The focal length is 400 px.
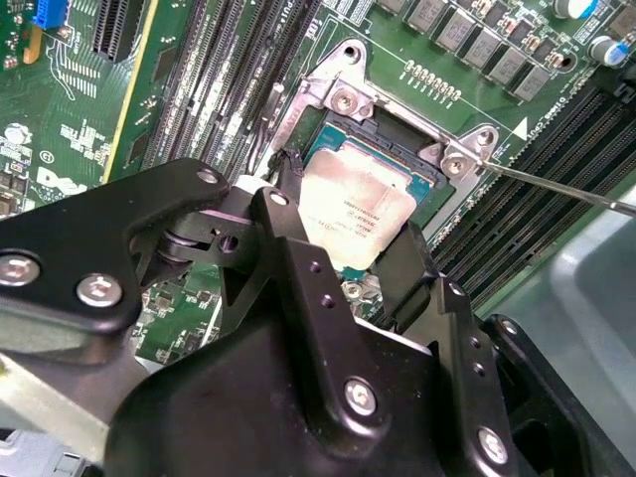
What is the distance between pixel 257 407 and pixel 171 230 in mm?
57

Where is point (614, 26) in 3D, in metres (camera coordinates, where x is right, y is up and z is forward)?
(0.091, 0.064, 0.119)

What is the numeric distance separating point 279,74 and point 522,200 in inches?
4.09

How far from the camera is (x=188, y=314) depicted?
7.81 inches

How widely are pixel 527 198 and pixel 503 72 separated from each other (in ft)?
0.176

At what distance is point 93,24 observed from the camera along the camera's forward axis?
0.123 metres

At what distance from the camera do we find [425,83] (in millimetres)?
132

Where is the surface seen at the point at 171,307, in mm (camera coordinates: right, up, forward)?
(-72, -36, 196)

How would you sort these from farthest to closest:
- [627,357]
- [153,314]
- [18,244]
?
[153,314], [627,357], [18,244]

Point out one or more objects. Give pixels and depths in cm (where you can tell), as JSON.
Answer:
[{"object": "open socket", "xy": [402, 149], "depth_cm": 14.3}, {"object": "cpu", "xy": [360, 205], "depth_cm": 14.6}, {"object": "thin lever wire", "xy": [557, 186]}]

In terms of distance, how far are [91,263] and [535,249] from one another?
0.542 feet

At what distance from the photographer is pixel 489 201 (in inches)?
6.08

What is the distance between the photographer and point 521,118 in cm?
13.7

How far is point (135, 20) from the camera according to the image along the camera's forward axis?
121 millimetres

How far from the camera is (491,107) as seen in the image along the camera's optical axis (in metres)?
0.135

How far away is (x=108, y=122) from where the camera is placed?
5.59 inches

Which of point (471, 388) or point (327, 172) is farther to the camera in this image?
point (327, 172)

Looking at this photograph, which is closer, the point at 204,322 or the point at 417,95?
the point at 417,95
